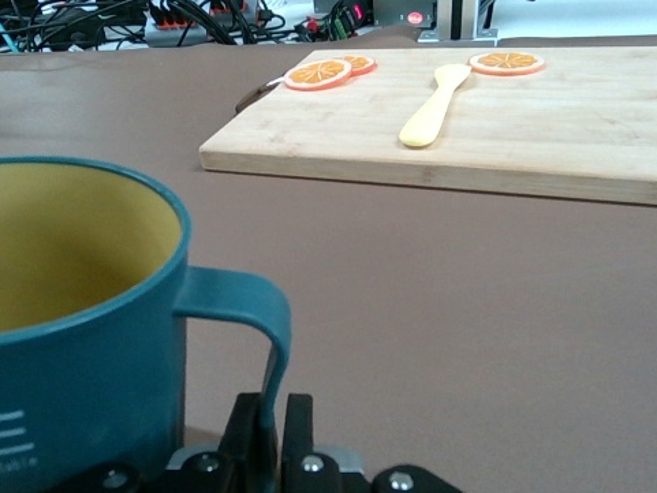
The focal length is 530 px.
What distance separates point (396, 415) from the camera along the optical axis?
185mm

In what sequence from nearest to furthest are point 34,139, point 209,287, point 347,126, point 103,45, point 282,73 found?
point 209,287, point 347,126, point 34,139, point 282,73, point 103,45

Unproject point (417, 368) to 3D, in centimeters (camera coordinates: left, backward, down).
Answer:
(-3.4, -20.3, 4.6)

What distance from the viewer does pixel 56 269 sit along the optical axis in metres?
0.15

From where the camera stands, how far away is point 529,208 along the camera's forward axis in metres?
0.29

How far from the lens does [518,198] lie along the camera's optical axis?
0.30m

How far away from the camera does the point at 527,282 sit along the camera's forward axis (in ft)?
0.78

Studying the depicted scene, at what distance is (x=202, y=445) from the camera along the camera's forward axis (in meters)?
0.13

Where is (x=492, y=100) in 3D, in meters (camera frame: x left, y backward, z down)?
(-0.116, -0.379, -0.104)

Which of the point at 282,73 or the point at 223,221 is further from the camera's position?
the point at 282,73

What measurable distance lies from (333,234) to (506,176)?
0.336 ft

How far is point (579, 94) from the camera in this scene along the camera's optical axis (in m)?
0.37

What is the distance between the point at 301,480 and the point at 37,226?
0.10 m

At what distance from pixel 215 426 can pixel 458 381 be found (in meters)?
0.09

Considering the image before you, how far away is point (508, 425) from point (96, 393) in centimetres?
13.5

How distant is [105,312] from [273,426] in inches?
2.73

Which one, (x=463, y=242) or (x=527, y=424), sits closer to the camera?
(x=527, y=424)

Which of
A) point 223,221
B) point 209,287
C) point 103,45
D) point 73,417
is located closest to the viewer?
point 73,417

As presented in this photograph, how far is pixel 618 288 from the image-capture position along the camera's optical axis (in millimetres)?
231

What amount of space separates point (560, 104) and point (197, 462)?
0.34 m

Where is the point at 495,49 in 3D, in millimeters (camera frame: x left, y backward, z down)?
(-148, -475, -175)

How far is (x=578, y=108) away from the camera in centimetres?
35.4

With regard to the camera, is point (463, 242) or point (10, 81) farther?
point (10, 81)
